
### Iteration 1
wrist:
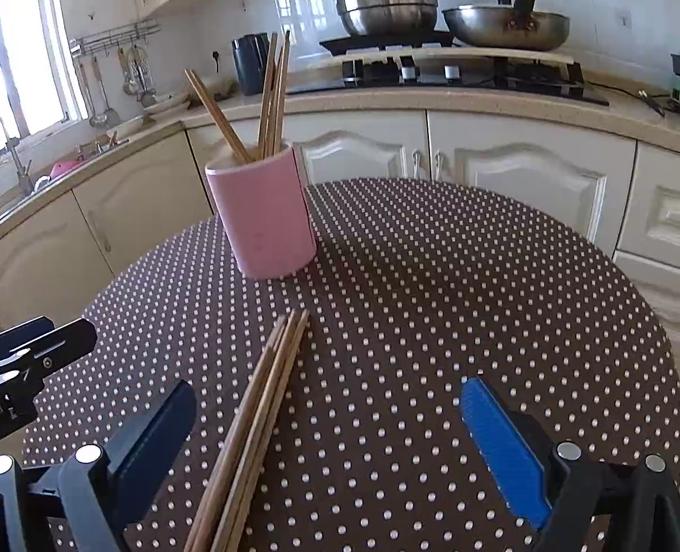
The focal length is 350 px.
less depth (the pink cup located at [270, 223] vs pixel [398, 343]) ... Pixel [398, 343].
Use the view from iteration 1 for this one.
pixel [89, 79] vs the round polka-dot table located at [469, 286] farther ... Pixel [89, 79].

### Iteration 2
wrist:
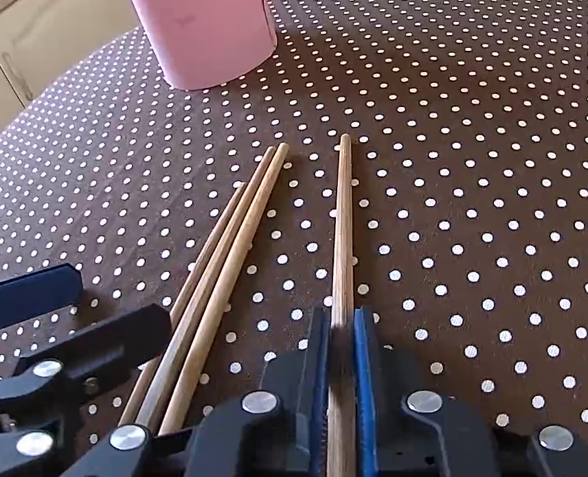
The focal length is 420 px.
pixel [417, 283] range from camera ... 0.14 meters.
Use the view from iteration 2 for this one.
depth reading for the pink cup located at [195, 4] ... 0.21 meters.
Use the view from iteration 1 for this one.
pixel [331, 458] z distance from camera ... 0.18 meters.
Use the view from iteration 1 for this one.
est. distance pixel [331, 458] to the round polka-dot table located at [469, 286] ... 0.17 meters.
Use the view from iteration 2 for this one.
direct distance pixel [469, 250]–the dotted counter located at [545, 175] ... 0.05 meters.
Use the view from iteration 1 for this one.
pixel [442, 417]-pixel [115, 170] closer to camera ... Pixel [442, 417].
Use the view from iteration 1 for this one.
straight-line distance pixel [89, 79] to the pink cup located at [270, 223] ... 1.52 meters.
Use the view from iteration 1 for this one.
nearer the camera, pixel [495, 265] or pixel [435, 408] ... Pixel [435, 408].
